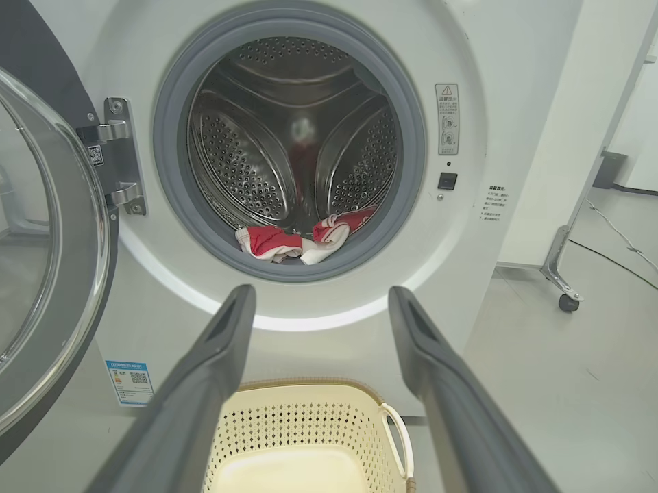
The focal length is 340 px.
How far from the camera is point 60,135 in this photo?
243 mm

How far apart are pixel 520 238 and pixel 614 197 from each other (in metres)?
2.292

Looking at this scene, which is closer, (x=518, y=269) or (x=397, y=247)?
(x=397, y=247)

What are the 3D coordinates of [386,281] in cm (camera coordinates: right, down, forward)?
(8.4, 5.3, 49.2)

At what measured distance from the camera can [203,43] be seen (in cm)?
36.3

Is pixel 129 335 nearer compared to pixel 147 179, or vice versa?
pixel 147 179

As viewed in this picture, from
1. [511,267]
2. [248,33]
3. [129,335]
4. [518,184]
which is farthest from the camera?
[511,267]

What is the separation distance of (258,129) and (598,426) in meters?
0.964

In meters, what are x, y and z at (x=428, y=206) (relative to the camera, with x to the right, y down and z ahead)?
(0.132, -0.052, 0.448)

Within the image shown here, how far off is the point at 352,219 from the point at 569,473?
1.996 ft

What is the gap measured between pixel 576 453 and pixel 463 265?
0.494 metres

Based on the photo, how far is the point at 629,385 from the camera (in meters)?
0.792

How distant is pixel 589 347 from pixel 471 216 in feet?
2.629

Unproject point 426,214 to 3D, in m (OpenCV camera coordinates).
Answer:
(0.131, -0.042, 0.452)

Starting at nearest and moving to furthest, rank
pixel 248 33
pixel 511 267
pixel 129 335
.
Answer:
1. pixel 248 33
2. pixel 129 335
3. pixel 511 267

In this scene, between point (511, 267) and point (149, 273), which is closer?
point (149, 273)

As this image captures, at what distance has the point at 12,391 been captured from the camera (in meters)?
0.228

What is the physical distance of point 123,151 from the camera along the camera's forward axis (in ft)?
1.298

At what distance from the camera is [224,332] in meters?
0.087

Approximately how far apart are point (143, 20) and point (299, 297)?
15.00 inches

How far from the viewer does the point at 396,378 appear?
0.565 meters

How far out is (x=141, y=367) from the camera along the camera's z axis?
52.8 centimetres

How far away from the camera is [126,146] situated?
396 millimetres
